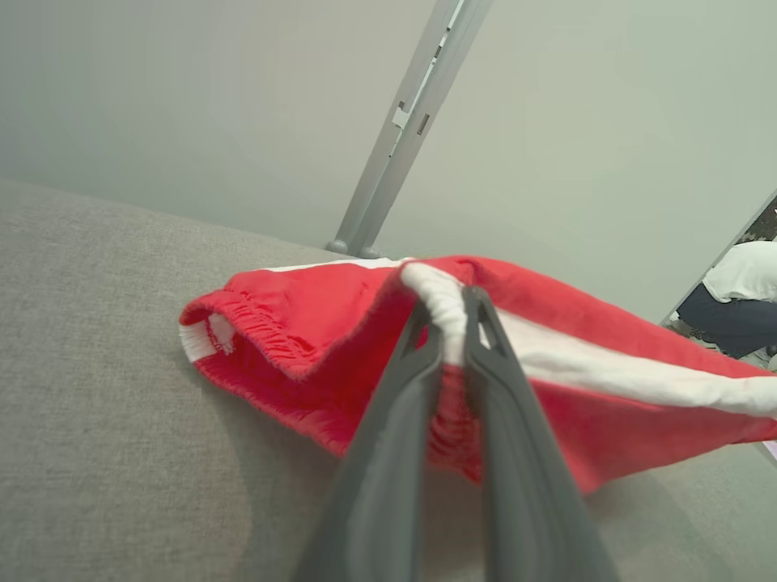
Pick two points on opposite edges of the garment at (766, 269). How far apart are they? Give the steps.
Real size ≈ 32.4 cm
Endpoints: (766, 300), (767, 241)
Size in pixels = √((767 − 766)² + (300 − 241)²) = 59 px
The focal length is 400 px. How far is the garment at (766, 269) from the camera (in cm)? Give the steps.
Depth = focal length × real size ÷ size in pixels = 400 × 32.4 ÷ 59 = 219.7 cm
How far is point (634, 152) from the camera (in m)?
0.825
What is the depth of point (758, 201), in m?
1.040
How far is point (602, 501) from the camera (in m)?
0.267
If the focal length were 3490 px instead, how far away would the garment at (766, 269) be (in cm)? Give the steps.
Depth = focal length × real size ÷ size in pixels = 3490 × 32.4 ÷ 59 = 1916.5 cm
